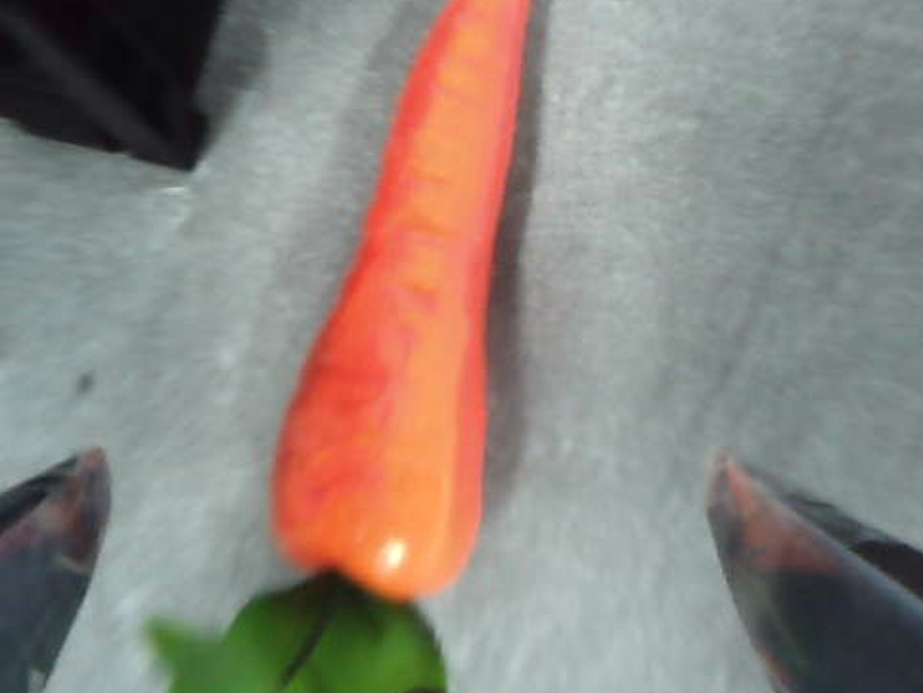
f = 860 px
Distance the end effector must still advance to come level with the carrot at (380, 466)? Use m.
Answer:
0.019
